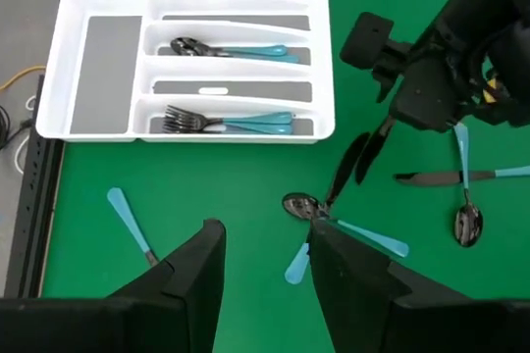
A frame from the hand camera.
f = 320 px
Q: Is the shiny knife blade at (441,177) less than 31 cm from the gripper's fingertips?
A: no
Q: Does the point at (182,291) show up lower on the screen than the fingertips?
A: Yes.
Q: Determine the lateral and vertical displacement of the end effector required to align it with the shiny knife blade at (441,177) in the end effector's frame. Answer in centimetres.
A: Shift 25.6 cm right and 8.7 cm down.
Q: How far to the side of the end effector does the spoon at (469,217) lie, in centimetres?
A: About 27.7 cm right, I think.
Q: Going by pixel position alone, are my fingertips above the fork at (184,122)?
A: No.
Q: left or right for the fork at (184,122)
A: Left, I think.
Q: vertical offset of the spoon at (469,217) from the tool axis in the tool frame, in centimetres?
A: Go 12.5 cm down.
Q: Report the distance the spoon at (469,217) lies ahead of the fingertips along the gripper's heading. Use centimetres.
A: About 26.3 cm.
